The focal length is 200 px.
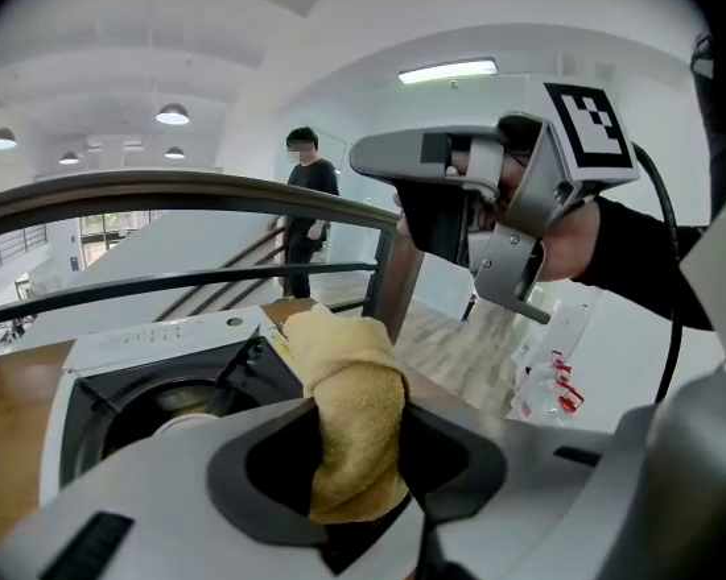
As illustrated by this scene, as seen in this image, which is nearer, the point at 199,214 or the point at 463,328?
the point at 199,214

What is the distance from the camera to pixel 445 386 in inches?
53.62

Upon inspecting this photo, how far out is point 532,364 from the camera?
4.225 feet

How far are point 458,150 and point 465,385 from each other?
1744mm

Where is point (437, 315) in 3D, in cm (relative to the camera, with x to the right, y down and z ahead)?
(107.1, 36.2, 275.1)

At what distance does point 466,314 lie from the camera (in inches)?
110.97

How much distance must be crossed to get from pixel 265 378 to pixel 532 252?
0.774ft

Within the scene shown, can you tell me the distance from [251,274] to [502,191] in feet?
1.82

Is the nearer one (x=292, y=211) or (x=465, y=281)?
(x=292, y=211)

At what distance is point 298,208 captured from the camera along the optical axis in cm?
51.2

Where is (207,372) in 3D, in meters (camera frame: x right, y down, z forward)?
(-0.142, 0.075, 0.144)

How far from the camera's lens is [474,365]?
5.608ft

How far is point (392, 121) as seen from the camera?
297.0 cm

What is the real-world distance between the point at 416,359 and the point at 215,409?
5.633ft

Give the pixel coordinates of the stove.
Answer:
[143,363]

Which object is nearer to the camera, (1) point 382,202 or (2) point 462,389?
(2) point 462,389

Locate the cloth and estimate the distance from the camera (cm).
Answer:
[350,407], 6.9 cm

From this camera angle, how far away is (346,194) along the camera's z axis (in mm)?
3707

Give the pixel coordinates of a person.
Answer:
(309, 218)

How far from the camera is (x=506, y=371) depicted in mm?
1699
